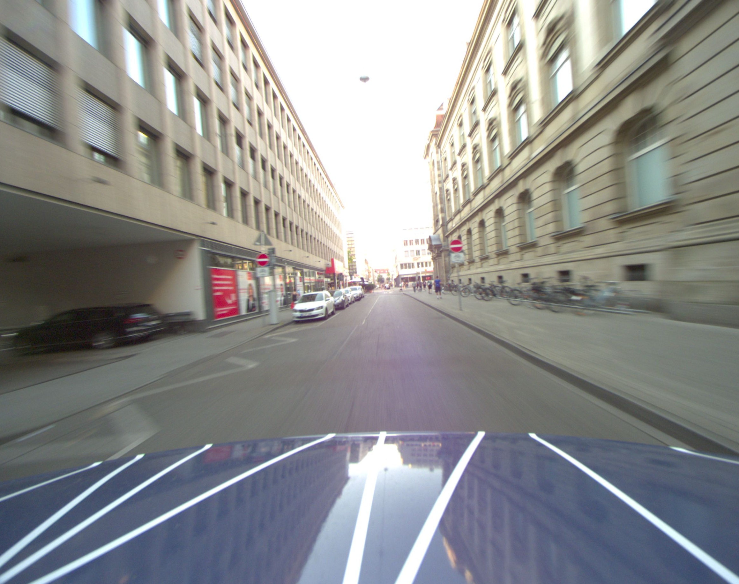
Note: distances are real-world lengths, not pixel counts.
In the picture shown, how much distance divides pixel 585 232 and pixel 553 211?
2252mm

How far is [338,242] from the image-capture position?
5182 cm

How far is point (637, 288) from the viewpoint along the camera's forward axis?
26.0ft

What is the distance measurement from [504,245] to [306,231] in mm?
19756

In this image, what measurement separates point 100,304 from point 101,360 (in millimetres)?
5225

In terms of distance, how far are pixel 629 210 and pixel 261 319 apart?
57.4 feet

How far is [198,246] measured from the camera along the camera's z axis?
502 inches

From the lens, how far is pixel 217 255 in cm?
1381

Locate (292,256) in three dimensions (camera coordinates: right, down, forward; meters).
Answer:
(-6.42, -3.01, 24.95)

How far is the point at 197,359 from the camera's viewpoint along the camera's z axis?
8857 millimetres

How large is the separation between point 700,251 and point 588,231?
4.69 m

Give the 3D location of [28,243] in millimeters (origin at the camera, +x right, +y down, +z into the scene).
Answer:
(-11837, -1702, 10735)

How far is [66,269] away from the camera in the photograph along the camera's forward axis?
512 inches

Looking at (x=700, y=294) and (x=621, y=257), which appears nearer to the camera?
(x=700, y=294)

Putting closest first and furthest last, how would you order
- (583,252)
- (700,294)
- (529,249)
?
(700,294)
(583,252)
(529,249)

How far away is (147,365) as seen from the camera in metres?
8.43

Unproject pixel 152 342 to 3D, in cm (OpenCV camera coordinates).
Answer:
(-846, 195, 1189)

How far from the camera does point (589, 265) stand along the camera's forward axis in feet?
32.4

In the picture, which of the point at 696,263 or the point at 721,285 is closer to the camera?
the point at 721,285

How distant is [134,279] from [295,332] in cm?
726

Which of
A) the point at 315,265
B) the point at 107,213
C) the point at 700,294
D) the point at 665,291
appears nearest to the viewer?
the point at 700,294

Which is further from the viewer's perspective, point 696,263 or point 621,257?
point 621,257

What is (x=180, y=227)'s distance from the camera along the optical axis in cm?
1162
